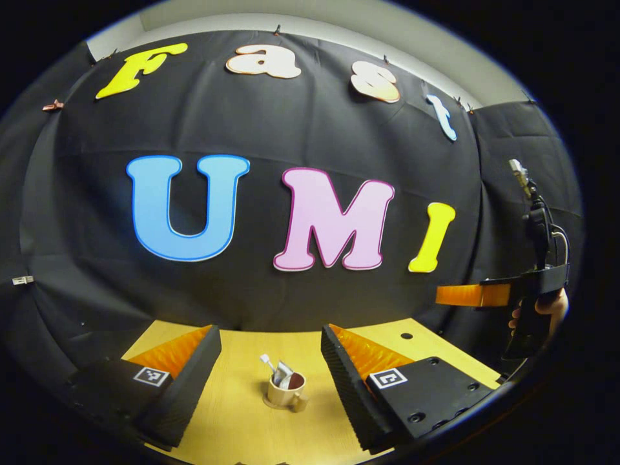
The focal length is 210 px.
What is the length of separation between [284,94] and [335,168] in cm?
29.2

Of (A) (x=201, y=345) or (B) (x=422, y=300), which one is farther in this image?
(B) (x=422, y=300)

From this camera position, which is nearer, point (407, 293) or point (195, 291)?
point (195, 291)

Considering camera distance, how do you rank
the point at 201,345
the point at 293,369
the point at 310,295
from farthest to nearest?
the point at 310,295 > the point at 293,369 > the point at 201,345

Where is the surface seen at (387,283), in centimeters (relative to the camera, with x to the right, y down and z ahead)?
(28.8, 20.3, 69.4)

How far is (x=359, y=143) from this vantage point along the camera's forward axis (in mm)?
550

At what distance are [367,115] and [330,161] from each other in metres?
0.249

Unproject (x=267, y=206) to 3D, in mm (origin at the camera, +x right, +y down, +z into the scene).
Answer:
(-108, -75, 516)

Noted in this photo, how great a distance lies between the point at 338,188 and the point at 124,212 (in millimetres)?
602

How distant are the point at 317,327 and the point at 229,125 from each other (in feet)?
2.551

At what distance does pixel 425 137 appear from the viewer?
1.984 feet

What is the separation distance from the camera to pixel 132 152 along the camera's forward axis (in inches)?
14.20

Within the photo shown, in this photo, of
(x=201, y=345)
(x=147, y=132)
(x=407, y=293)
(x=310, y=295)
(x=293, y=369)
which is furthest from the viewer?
(x=407, y=293)

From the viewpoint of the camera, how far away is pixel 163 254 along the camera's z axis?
1.464 feet

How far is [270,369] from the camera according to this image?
1.496ft

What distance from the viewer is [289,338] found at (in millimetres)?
633

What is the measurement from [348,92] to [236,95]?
353 mm

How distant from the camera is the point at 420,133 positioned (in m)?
0.595

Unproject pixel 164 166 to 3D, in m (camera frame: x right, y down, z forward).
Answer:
(-0.359, -0.197, 0.404)

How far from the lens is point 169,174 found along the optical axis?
41.3 centimetres

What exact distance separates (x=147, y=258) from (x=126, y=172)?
0.933 feet

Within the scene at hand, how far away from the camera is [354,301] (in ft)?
2.221

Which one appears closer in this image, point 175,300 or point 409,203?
point 175,300
